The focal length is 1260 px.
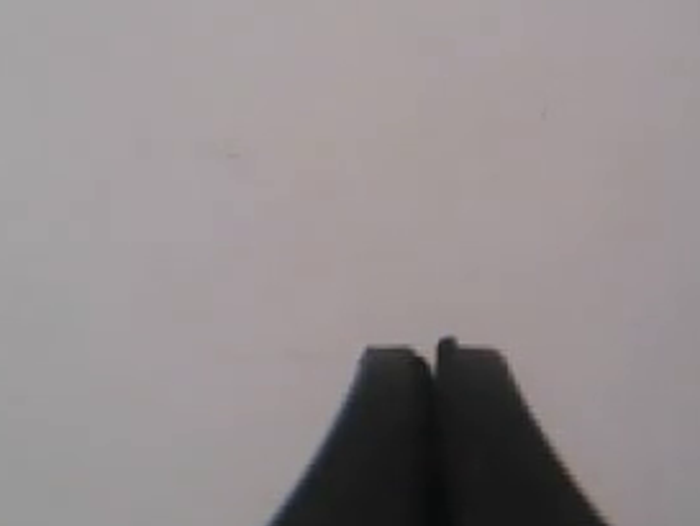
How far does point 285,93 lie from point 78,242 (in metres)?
0.071

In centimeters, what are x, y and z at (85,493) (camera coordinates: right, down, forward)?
(-5.0, 4.3, 25.4)

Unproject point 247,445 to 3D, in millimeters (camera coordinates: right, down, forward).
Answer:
(-20, 36, 262)

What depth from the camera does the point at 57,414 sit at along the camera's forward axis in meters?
0.266

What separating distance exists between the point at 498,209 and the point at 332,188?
0.041 m

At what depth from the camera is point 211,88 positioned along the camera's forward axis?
1.099ft

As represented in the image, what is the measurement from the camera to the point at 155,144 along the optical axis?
12.59 inches

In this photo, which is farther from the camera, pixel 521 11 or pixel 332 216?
pixel 521 11

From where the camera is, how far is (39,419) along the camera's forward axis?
26.5cm

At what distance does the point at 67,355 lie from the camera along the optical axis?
0.276m

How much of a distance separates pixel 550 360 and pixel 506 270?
0.088 ft

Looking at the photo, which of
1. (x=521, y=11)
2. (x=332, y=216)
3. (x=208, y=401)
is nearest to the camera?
(x=208, y=401)

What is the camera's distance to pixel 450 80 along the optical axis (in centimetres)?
34.1

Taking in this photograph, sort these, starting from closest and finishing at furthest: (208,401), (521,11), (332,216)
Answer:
(208,401)
(332,216)
(521,11)

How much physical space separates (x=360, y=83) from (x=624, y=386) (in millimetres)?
114

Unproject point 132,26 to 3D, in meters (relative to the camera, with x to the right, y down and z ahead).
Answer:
(-0.061, -0.066, 0.352)

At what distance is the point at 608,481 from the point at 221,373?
83 mm

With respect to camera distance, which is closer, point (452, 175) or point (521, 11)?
point (452, 175)

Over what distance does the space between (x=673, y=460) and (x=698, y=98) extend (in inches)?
4.67

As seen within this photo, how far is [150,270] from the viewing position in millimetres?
292

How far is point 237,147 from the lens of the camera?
0.320 metres

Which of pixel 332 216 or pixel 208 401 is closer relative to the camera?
pixel 208 401

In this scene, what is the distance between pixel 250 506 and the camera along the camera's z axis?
0.830ft
